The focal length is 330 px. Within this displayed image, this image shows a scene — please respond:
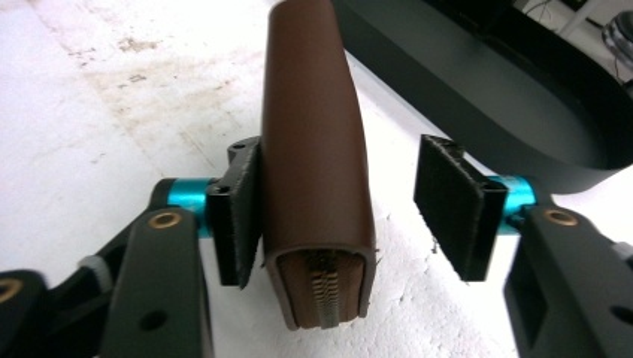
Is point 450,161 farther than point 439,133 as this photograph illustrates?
No

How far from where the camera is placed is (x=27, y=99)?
168 mm

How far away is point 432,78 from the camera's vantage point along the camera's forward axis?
20.8 centimetres

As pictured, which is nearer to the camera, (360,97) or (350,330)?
(350,330)

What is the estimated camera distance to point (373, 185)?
0.605ft

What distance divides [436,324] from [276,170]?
11.2 cm

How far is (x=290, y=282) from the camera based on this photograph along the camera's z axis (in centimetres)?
8.6

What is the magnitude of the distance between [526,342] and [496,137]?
0.155m

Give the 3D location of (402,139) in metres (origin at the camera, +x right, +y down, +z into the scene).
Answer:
(0.056, -0.025, 0.210)

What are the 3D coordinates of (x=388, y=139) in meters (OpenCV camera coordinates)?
(0.046, -0.025, 0.207)

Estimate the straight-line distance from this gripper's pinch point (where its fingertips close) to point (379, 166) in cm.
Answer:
8.7

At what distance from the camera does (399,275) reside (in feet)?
0.518

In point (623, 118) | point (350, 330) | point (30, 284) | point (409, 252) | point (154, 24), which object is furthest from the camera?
point (623, 118)

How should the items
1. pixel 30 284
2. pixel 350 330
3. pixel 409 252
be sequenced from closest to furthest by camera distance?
pixel 30 284 → pixel 350 330 → pixel 409 252

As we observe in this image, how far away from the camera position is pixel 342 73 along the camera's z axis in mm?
112

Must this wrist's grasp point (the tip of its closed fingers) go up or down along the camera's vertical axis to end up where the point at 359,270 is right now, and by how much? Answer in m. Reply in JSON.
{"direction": "down", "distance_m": 0.017}

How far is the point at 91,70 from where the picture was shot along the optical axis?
0.187m

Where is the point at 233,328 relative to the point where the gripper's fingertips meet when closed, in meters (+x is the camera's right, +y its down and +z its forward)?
(-0.042, 0.054, 0.018)

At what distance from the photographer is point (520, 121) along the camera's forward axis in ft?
0.817

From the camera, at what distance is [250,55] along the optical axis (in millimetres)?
223

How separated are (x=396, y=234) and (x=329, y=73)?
9.8cm

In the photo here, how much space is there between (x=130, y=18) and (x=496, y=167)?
26.3 cm

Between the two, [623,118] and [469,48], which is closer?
[623,118]

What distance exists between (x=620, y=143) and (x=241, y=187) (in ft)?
0.945

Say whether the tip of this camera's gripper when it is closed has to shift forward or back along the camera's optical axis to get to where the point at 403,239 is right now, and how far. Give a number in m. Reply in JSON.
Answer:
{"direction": "forward", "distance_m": 0.057}

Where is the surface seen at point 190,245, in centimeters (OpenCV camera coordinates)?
(-2.5, 1.3, 6.3)

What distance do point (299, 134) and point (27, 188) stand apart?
13.5 centimetres
